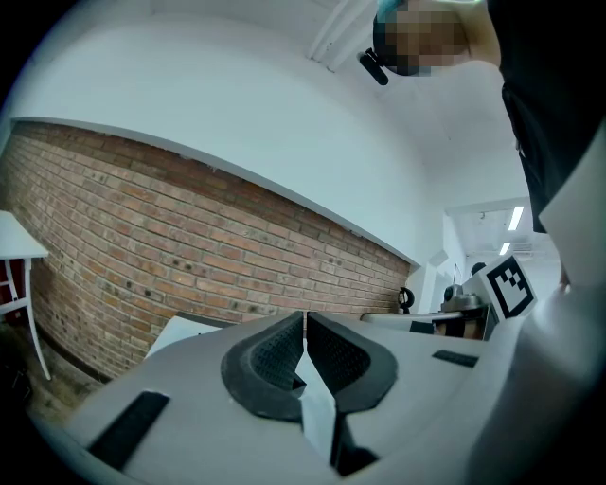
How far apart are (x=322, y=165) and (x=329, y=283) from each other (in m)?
0.676

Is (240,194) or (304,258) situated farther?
(304,258)

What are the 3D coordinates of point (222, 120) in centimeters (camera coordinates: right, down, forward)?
(-34.9, -52.6, 45.6)

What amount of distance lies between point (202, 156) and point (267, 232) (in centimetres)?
44.6

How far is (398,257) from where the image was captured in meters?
1.236

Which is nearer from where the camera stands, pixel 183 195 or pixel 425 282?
pixel 183 195

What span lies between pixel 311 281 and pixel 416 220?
48.31 inches

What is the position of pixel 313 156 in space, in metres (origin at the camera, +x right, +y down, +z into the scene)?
(0.051, -0.435, 0.661)

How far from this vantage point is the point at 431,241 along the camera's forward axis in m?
1.226

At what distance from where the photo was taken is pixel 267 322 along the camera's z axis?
8.7cm

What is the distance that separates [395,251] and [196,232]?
130.7 centimetres

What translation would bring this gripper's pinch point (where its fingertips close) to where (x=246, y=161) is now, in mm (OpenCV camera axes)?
(-240, -381, 401)

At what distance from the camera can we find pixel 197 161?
1.721 feet

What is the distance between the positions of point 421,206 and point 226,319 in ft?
6.473

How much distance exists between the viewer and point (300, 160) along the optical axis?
62.5 centimetres

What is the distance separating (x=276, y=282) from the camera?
0.694 metres

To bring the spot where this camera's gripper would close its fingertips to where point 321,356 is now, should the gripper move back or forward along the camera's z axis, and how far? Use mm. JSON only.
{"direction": "back", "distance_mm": 27}

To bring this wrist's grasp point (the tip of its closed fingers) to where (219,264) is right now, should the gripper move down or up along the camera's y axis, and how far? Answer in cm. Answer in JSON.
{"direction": "down", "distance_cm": 4.7}

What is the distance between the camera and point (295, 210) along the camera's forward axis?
756mm

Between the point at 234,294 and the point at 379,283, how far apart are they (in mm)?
1067

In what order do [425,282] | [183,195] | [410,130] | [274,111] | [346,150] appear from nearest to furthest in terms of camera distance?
[183,195], [274,111], [346,150], [425,282], [410,130]

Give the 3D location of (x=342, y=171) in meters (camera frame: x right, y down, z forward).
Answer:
(0.217, -0.398, 0.745)

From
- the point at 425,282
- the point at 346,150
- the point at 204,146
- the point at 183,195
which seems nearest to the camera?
the point at 204,146

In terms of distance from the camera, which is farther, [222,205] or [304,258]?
[304,258]

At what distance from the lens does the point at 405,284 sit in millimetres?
1322

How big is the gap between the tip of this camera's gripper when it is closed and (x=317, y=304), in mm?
763

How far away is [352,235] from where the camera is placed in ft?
3.103
